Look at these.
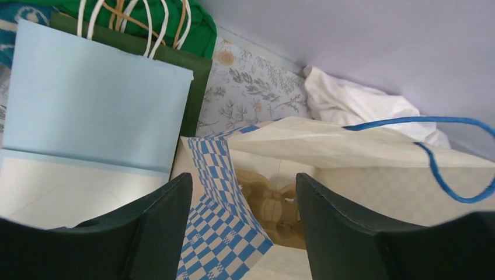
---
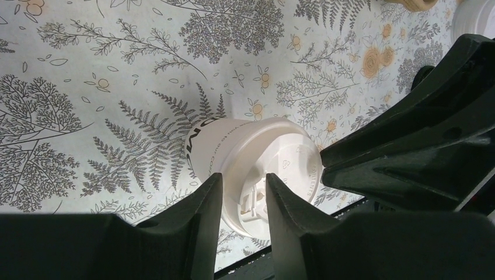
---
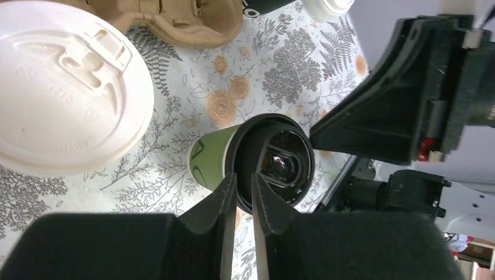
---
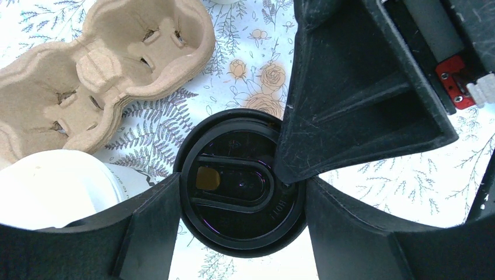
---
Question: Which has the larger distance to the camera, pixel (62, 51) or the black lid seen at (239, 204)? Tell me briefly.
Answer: Pixel (62, 51) is farther.

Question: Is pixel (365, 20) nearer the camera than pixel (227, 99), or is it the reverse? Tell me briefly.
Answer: Pixel (365, 20) sits closer.

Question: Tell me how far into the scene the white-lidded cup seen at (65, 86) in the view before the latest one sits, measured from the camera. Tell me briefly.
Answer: 12.4 cm.

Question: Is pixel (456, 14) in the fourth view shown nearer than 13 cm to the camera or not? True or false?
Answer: True.

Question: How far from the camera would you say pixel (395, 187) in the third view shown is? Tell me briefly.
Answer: It's about 38.6 cm away.

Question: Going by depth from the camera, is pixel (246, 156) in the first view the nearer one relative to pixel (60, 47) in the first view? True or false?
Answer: False.

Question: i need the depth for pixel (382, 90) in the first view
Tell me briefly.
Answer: About 51.1 cm from the camera.

